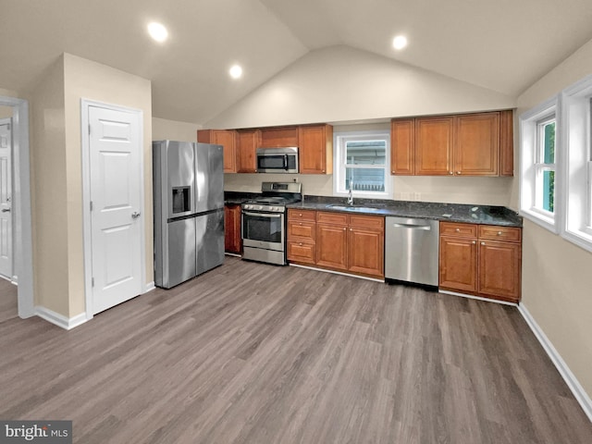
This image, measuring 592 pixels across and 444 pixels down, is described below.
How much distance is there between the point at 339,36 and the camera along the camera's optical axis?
13.9 feet

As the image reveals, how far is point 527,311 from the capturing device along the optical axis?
3.27m

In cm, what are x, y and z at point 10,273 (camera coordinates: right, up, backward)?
(-385, -69, -445)

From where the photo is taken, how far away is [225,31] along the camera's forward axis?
12.1 ft

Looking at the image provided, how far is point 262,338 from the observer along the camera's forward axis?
9.62ft

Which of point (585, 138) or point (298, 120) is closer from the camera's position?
point (585, 138)

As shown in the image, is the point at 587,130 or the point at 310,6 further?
the point at 310,6

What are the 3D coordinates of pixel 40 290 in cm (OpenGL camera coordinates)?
(-262, -71, -338)

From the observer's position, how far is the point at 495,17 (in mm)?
2381

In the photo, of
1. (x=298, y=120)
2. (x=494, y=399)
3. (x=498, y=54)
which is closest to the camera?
(x=494, y=399)

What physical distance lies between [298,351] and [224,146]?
157 inches

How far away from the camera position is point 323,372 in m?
2.44

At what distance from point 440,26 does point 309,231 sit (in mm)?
2945

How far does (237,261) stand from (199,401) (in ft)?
10.9

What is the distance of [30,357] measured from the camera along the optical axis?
2.62 m

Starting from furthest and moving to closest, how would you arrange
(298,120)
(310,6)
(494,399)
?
1. (298,120)
2. (310,6)
3. (494,399)

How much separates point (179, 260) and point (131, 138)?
61.4 inches

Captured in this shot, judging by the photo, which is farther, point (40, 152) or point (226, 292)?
point (226, 292)

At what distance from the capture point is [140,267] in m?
3.87

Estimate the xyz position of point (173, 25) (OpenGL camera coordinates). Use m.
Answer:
(-1.21, 1.94, -3.25)

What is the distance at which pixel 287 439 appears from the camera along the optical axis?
5.95ft

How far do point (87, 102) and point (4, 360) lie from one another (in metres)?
2.31

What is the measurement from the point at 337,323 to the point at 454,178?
257 cm
